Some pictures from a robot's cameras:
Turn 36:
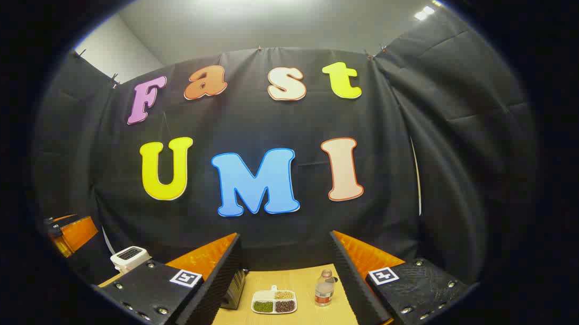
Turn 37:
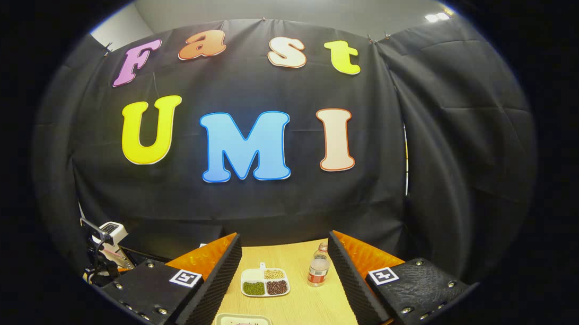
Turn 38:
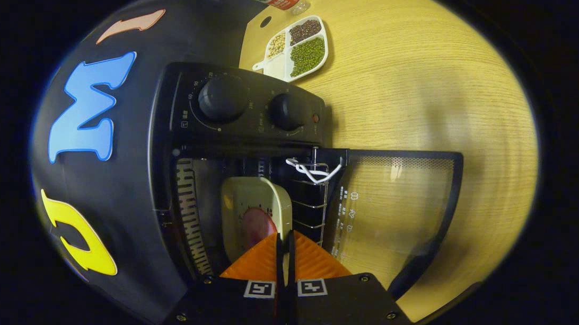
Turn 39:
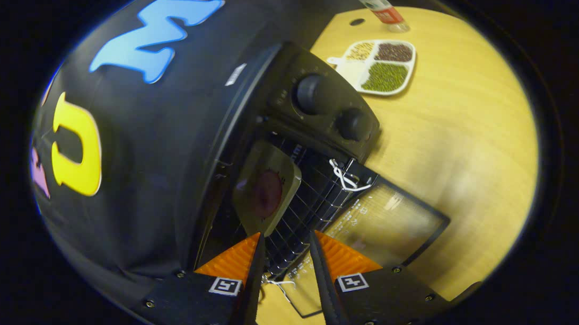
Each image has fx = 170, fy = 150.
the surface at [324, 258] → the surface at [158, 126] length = 0.423 meters
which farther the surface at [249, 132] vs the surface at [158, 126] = the surface at [158, 126]
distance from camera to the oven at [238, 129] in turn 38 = 0.125 meters
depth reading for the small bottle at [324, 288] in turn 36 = 0.374 meters
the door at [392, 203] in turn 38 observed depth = 0.159 meters
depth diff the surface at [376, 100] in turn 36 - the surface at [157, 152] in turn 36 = 0.127 meters
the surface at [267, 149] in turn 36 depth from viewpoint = 0.680 meters
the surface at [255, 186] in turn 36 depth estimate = 0.654 meters
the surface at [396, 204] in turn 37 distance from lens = 0.745 meters
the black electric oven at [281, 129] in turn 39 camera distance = 0.134 meters
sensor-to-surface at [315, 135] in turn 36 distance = 0.707 meters
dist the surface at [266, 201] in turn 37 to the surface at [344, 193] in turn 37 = 0.345 meters
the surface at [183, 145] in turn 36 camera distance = 0.643 meters
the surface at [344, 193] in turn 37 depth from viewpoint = 0.716 meters
